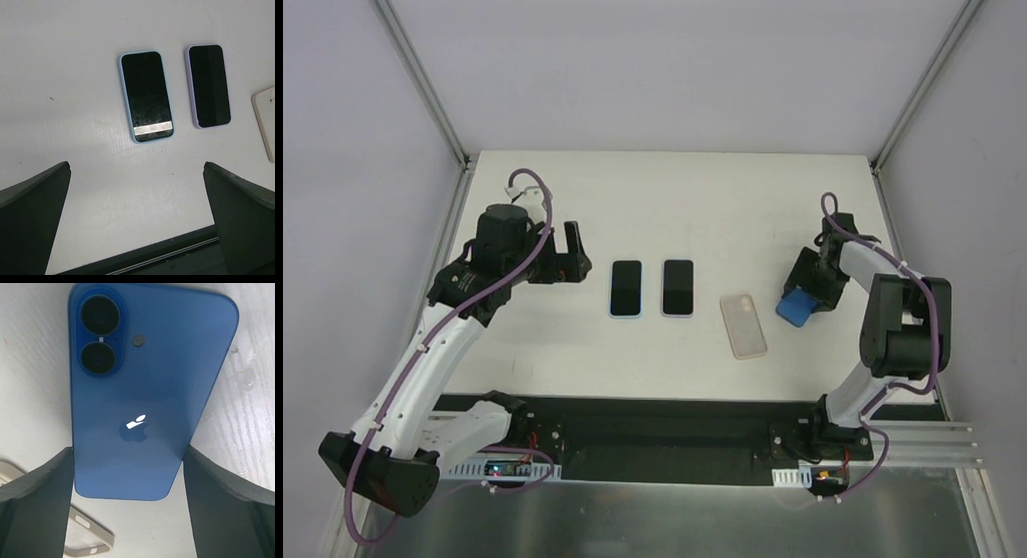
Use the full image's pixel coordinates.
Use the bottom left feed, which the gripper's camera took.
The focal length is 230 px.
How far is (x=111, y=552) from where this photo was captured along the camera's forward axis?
0.266 metres

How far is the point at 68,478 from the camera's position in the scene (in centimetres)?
11.9

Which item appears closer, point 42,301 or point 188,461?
point 42,301

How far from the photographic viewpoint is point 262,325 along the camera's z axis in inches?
4.00

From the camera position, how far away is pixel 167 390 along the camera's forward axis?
0.115 m

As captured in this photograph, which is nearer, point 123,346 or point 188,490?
point 123,346

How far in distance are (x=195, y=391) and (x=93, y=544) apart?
225 mm

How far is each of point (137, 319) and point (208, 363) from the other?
1.52 inches

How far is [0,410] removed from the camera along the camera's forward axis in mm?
151

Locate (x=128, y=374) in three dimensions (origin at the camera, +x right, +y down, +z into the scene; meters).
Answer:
(-0.004, -0.022, 0.109)

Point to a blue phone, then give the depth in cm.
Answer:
[144,386], 11.3 cm

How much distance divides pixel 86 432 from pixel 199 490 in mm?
68

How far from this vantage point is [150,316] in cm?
9.3

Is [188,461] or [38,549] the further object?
[188,461]

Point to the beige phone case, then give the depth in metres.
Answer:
[94, 542], 0.253 metres

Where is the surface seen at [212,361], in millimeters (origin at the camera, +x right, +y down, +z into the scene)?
(35, -27, 107)

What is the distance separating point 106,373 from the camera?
4.23 inches

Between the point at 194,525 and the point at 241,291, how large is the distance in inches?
4.29

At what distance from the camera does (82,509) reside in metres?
0.215
